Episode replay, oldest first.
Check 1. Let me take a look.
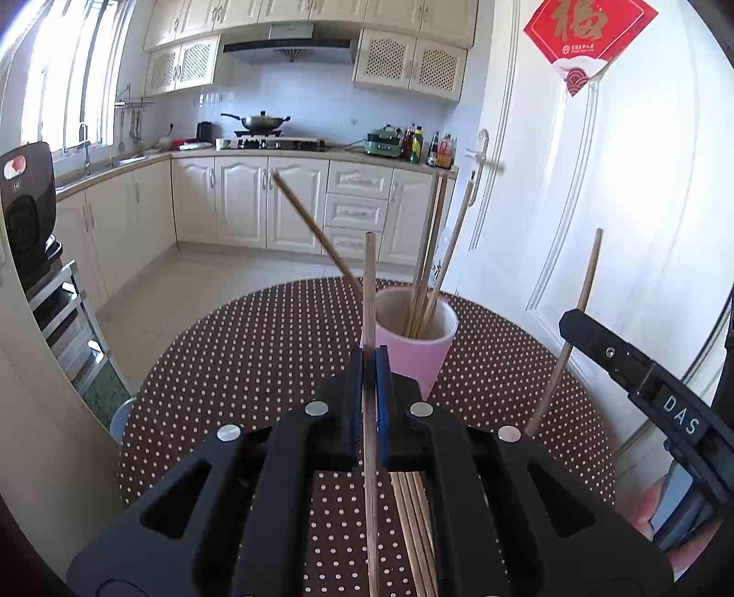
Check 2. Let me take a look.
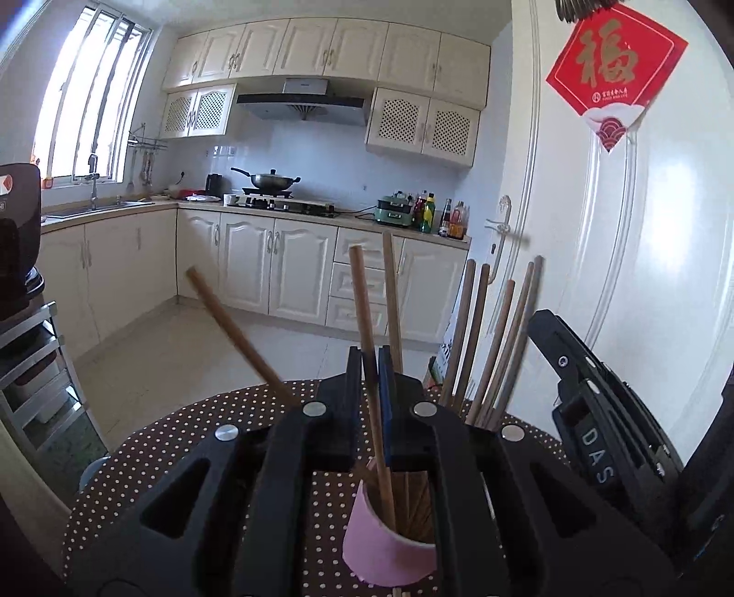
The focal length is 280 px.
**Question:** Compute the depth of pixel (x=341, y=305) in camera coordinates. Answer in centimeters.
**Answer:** 179.4 cm

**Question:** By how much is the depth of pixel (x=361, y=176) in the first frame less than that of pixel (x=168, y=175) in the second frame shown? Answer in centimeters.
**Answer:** 26.3 cm

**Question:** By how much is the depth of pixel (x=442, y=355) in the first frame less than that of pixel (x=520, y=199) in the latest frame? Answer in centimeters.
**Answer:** 39.7 cm

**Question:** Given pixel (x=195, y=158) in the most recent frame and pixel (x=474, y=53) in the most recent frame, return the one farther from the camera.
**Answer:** pixel (x=195, y=158) in the most recent frame

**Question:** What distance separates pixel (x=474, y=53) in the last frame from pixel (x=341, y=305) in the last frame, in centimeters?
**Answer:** 199.5 cm

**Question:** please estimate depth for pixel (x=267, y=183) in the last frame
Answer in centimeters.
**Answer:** 177.6 cm

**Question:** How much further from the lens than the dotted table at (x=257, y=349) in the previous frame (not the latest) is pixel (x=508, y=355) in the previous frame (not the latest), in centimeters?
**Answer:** 5.4 cm

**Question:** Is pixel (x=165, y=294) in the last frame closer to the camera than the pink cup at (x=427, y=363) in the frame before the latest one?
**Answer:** no

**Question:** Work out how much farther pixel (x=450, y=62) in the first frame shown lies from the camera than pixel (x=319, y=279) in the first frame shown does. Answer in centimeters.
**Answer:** 99.7 cm

